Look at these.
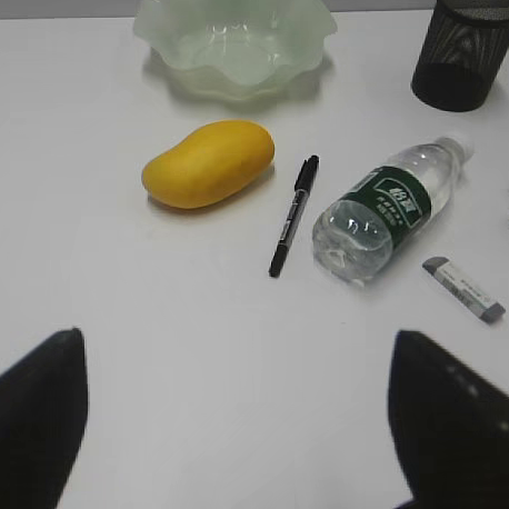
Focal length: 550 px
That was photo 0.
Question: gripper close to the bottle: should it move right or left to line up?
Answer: Right

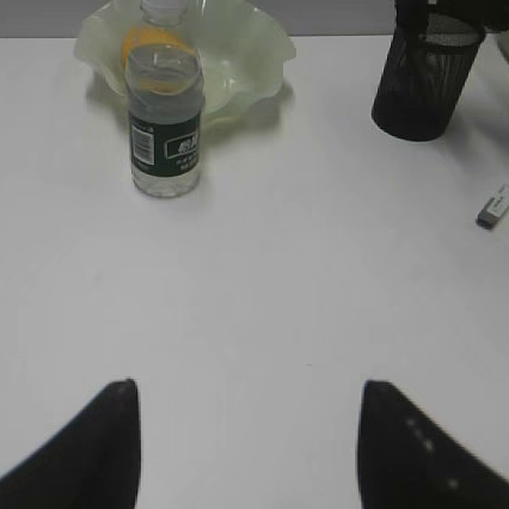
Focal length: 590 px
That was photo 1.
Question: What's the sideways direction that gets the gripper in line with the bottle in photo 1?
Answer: Left

